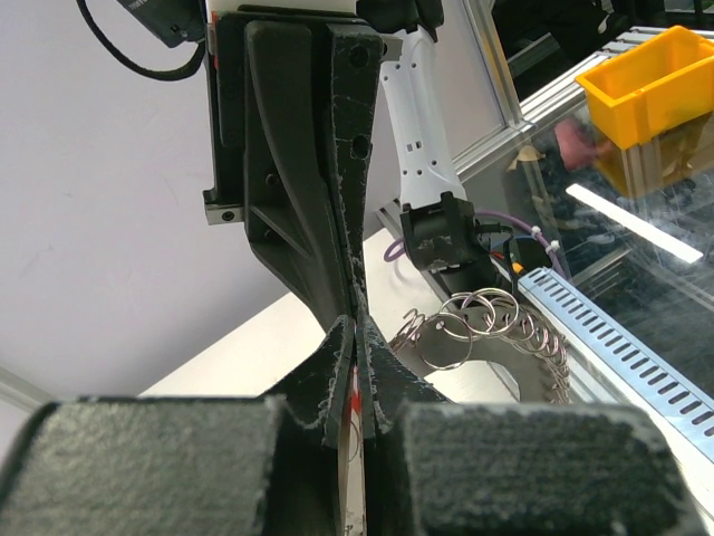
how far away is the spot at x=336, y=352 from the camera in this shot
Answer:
I'd say 108 mm.
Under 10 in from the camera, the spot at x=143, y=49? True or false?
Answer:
False.
